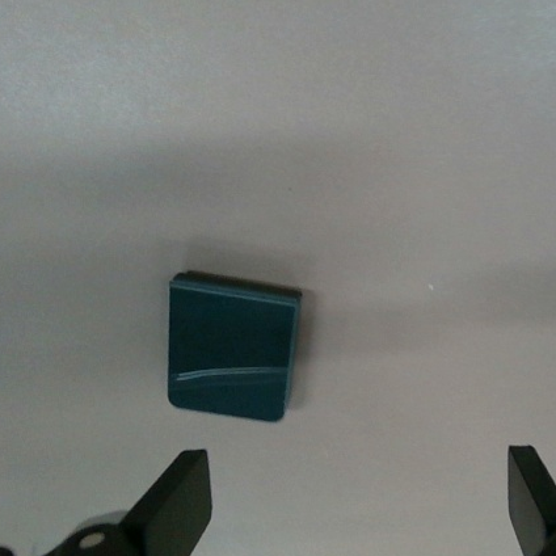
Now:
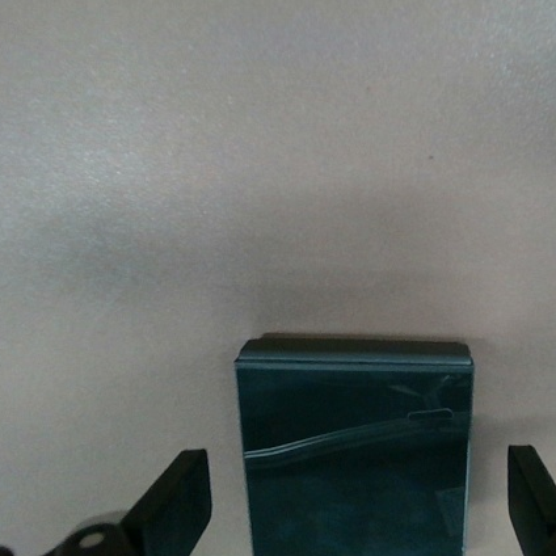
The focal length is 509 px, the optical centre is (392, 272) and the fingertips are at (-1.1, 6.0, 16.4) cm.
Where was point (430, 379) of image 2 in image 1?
[276, 307]
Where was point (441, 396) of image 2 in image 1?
[279, 317]
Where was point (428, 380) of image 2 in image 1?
[274, 307]
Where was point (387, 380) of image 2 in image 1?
[251, 304]
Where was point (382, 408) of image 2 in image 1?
[247, 318]
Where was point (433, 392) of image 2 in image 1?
[275, 314]
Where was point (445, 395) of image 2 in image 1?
[281, 316]
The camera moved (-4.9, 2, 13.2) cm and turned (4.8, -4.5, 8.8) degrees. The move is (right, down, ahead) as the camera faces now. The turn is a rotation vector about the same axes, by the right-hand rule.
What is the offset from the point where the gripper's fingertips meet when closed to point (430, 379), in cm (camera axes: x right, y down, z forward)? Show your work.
Match in image 1: (276, 307)
Lens distortion: small
Without the rotation = (276, 307) rotated by (-4.8, 4.5, -8.8) degrees = (326, 364)
Shift in x = 326 − 430 = -104 px
Pixels from centre = 326 − 392 = -66 px
Depth = (focal length × move right − pixels from centre × move ahead) / shift = (509 × (-4.9) − (-66) × 13.2) / (-104) = (-2494.1 − (-871.2)) / (-104) = -1622.9 / (-104) = 15.6 cm
Right of the camera = (x − centre x) × depth / focal length = (430 − 392) × 15.6 / 509 = 1.2 cm
Down from the camera = (y − centre y) × depth / focal length = (379 − 272) × 15.6 / 509 = 3.3 cm
Offset = (right, down, depth) − fingertips = (1.2, 3.3, 15.6) − (-1.1, 6.0, 16.4) = (2.3, -2.7, -0.8) cm
Between the fingers? no
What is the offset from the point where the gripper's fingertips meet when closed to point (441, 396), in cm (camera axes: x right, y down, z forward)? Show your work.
Match in image 1: (279, 317)
Lens distortion: small
Without the rotation = (279, 317) rotated by (-4.8, 4.5, -8.8) degrees = (330, 373)
Shift in x = 330 − 441 = -111 px
Pixels from centre = 330 − 392 = -62 px
Depth = (focal length × move right − pixels from centre × move ahead) / shift = (509 × (-4.9) − (-62) × 13.2) / (-111) = (-2494.1 − (-818.4)) / (-111) = -1675.7 / (-111) = 15.1 cm
Right of the camera = (x − centre x) × depth / focal length = (441 − 392) × 15.1 / 509 = 1.5 cm
Down from the camera = (y − centre y) × depth / focal length = (396 − 272) × 15.1 / 509 = 3.7 cm
Offset = (right, down, depth) − fingertips = (1.5, 3.7, 15.1) − (-1.1, 6.0, 16.4) = (2.6, -2.3, -1.3) cm
Between the fingers? no
